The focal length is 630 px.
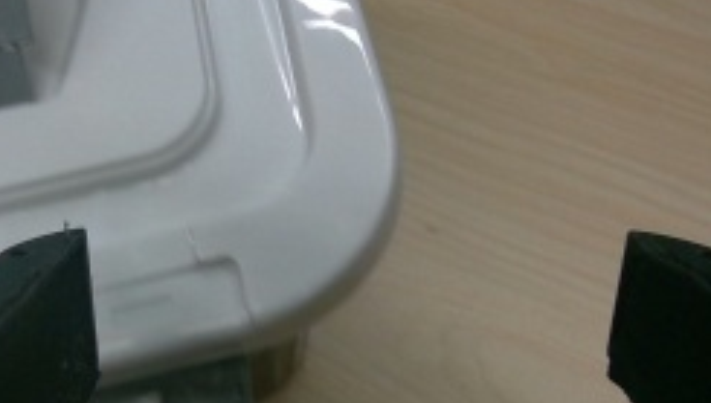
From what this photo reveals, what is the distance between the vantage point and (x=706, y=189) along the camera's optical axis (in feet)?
0.987

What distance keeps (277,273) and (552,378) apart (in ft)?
0.500

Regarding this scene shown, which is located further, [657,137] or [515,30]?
[515,30]

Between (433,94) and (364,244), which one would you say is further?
(433,94)

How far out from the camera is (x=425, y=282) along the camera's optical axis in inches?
10.55

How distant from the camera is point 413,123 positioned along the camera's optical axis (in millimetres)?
317

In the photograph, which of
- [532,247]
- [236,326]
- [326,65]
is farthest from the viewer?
[532,247]

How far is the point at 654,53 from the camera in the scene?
351 millimetres

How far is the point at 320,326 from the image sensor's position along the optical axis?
0.255 m

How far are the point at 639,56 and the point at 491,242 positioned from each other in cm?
14.8

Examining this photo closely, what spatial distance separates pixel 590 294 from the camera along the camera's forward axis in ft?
0.879

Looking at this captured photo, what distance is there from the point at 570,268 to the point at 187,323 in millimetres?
191

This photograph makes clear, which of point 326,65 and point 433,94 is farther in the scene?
point 433,94

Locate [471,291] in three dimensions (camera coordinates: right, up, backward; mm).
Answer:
(47, -37, -267)

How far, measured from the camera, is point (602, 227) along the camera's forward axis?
0.942 ft

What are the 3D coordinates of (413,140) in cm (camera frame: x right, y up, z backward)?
(2.7, 2.9, -31.1)

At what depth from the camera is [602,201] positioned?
29.4 centimetres

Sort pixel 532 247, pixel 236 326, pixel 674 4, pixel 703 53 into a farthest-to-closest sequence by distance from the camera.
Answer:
pixel 674 4 → pixel 703 53 → pixel 532 247 → pixel 236 326

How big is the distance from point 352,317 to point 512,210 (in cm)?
8.9

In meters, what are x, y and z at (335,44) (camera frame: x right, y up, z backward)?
(-0.006, 0.042, -0.171)

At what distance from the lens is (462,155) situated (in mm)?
307

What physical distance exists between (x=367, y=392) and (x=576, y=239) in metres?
0.115

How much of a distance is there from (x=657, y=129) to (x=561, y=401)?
0.152 m
